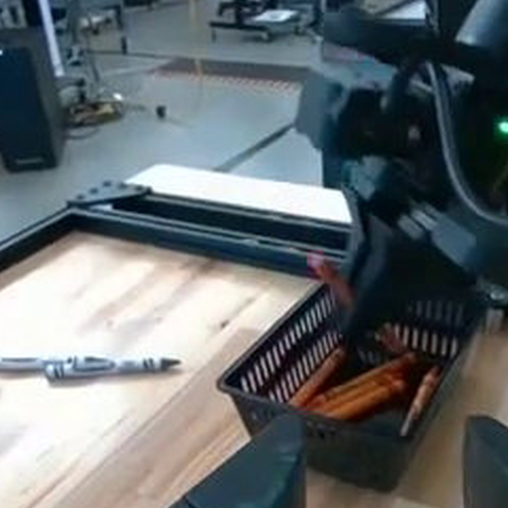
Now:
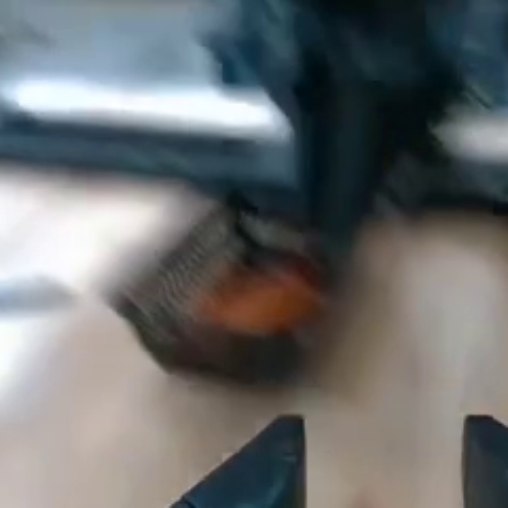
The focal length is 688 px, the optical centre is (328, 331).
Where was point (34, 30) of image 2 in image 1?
[157, 110]
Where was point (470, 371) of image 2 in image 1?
out of view
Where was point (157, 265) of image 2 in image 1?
[267, 352]
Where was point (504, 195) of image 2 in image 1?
out of view
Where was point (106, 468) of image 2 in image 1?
out of view
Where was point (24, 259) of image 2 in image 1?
[139, 331]
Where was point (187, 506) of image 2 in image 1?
on the gripper
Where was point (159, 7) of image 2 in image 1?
[273, 95]
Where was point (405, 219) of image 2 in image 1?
[507, 324]
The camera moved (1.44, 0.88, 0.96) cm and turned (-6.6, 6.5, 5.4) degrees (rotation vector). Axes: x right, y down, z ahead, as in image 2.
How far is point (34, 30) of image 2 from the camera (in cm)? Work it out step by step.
Same point in image 1: (157, 110)
Lens distortion: small
Corrected for the turn = (157, 110) rotated by (6.6, -6.5, -5.4) degrees = (35, 31)
Parallax in x = 35 - 34 = 1 px, too small to triangulate
Depth by eye ≈ 377.9 cm
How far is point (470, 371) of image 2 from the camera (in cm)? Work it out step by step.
Same point in image 1: out of view, so can't triangulate
Depth by eye ≈ 37.8 cm
